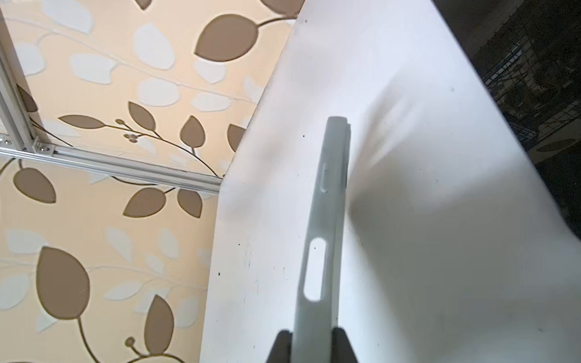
Q: how much further is point (153, 248) than point (177, 13) from the cam
(A) 29 centimetres (B) 6 centimetres (C) 14 centimetres (D) 63 centimetres
A: A
Q: Which is nearer to the camera, would you say: point (85, 145) or point (420, 263)?
(A) point (420, 263) (B) point (85, 145)
A: A
Q: Depth reading at point (21, 18)?
(A) 30 centimetres (B) 119 centimetres (C) 75 centimetres (D) 47 centimetres
A: D
Q: From where this photo was taken, how far away is point (26, 224)?
(A) 41 centimetres (B) 68 centimetres
A: B
Q: Could you estimate how far point (206, 327) is from the camera?
(A) 33 centimetres (B) 214 centimetres (C) 114 centimetres (D) 61 centimetres
A: D
Q: Give the 3D distance separating point (153, 248) and point (177, 13).
(A) 51 centimetres (B) 25 centimetres (C) 104 centimetres (D) 215 centimetres
A: A
Q: Estimate, in the real 3D scene, the distance from point (85, 145) to point (26, 224).
(A) 10 centimetres (B) 19 centimetres
A: B
